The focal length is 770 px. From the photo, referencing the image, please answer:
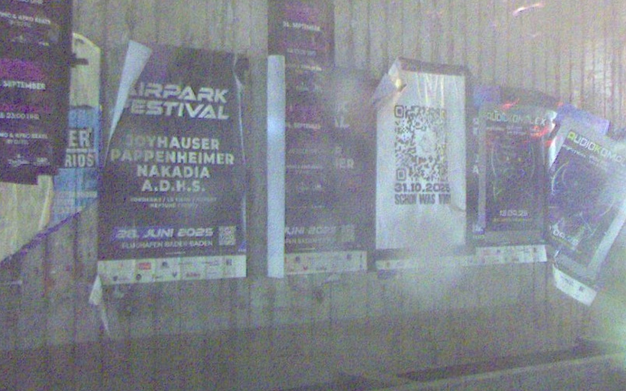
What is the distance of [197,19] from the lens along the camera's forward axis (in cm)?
287

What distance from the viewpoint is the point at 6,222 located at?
2.47 metres

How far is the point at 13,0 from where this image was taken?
2479 mm

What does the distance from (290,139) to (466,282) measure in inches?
47.0

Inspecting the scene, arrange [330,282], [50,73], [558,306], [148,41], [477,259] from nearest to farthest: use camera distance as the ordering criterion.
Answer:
[50,73], [148,41], [330,282], [477,259], [558,306]

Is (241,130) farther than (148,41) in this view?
Yes

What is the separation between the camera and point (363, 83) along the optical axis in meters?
3.36

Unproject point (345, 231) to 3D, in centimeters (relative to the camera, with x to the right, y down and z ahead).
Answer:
(13, 14, 329)

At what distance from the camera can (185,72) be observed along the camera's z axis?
283 cm

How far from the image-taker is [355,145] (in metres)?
3.31

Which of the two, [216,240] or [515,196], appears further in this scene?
[515,196]

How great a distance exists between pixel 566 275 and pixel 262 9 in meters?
2.06

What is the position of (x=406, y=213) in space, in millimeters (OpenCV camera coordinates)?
(420, 76, 3508)

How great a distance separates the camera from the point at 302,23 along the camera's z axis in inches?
125

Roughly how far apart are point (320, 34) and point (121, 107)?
3.01ft

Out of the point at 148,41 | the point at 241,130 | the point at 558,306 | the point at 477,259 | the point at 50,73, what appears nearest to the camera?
the point at 50,73

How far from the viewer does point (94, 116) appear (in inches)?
103

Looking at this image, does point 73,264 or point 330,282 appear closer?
point 73,264

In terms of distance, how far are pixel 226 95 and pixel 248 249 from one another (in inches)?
22.9

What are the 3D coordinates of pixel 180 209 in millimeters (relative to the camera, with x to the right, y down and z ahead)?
(-492, 47, 2829)

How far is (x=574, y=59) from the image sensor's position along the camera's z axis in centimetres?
421

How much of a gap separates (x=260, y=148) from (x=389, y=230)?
2.51 ft

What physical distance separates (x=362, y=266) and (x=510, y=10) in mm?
1514
